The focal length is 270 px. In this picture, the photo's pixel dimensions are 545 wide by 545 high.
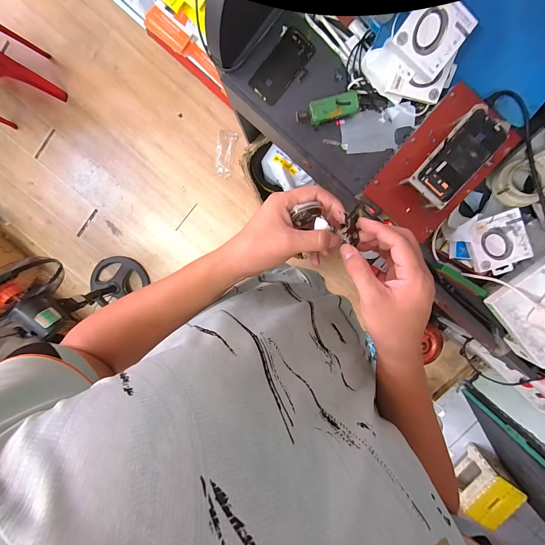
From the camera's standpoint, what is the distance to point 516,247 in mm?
546

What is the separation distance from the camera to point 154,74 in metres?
1.285

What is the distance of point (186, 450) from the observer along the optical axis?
148 mm

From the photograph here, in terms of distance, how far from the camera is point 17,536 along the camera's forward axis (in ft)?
0.365

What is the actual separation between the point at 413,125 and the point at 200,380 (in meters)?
0.651

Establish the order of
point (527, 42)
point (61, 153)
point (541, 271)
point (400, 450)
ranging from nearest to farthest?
1. point (400, 450)
2. point (527, 42)
3. point (541, 271)
4. point (61, 153)

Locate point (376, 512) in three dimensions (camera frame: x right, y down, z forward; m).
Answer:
(0.065, 0.151, 0.168)

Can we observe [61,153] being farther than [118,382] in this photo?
Yes

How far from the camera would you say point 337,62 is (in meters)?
0.562

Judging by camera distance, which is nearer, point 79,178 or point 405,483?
point 405,483

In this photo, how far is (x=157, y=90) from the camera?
4.273 ft

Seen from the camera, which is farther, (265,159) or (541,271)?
(265,159)

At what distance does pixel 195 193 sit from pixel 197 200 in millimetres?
33

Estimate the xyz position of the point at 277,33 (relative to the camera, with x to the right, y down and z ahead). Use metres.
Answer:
(0.011, -0.492, 0.548)

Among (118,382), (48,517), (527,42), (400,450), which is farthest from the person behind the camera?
(527,42)

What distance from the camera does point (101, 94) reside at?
1.312 metres

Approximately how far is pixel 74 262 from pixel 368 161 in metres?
1.557

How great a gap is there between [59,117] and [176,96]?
0.574m

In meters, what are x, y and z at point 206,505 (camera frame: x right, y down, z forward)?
(-0.033, 0.117, 0.134)

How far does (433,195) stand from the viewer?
0.472m

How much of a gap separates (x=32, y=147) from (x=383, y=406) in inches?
72.65

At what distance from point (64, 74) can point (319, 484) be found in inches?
74.51

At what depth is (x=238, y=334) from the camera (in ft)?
0.798
